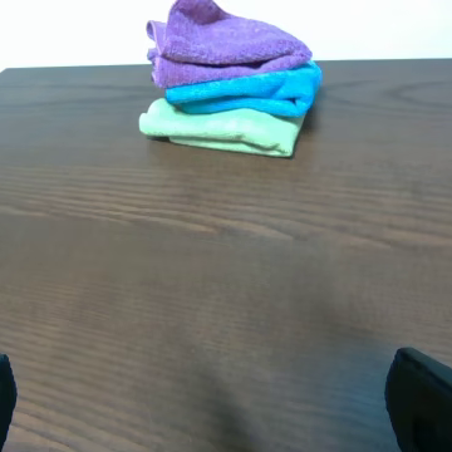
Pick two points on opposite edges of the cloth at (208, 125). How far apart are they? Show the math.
True span ≈ 16.1 cm
Edge pixels: (140, 117), (295, 137)
Span in the image = sqrt((295 - 140)^2 + (137 - 117)^2) = 156 px
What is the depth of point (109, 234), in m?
0.347
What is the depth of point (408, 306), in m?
0.260
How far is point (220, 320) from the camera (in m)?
0.271
